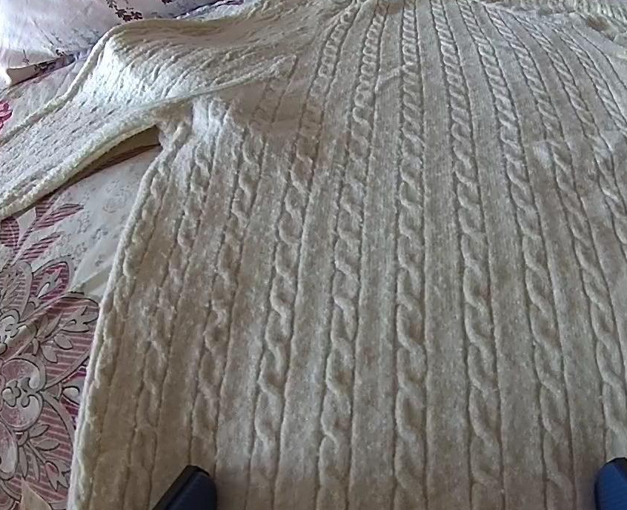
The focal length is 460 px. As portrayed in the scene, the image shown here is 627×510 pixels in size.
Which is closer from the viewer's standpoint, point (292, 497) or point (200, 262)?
point (292, 497)

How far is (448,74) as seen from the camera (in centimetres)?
20.7

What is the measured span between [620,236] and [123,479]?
173mm

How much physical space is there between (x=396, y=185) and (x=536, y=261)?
0.179 feet

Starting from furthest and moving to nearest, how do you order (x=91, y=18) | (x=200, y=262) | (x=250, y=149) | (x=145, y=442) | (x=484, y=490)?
(x=91, y=18)
(x=250, y=149)
(x=200, y=262)
(x=145, y=442)
(x=484, y=490)

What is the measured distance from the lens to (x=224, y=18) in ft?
0.958

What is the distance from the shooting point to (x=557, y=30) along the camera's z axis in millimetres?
239

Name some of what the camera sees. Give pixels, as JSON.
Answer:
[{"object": "cream cable-knit cardigan", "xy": [410, 305]}]

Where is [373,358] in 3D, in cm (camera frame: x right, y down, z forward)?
(1.6, 2.7, 11.7)

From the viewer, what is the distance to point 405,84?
0.199 m

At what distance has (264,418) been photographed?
11.4 centimetres

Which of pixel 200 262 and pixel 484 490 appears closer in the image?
pixel 484 490

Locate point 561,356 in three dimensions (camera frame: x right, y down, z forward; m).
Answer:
(0.066, 0.026, 0.107)

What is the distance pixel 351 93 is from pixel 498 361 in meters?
0.137

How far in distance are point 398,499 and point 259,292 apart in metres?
0.072

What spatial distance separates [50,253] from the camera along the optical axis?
184 mm

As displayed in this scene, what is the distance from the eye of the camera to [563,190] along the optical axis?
14.7 cm

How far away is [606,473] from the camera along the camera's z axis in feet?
0.266
